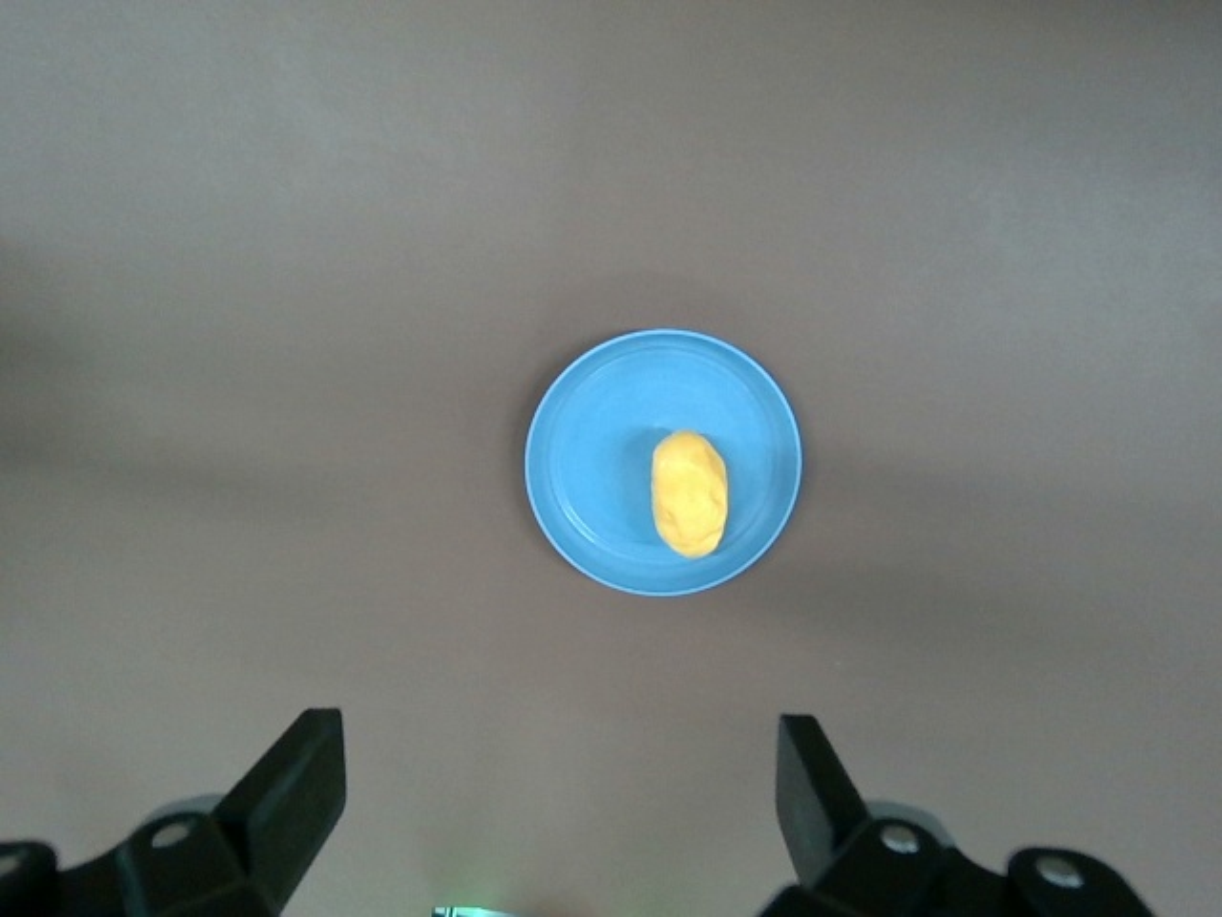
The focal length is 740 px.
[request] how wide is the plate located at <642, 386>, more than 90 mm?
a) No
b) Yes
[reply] b
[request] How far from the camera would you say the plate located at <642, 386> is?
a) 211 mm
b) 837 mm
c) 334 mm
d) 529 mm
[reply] d
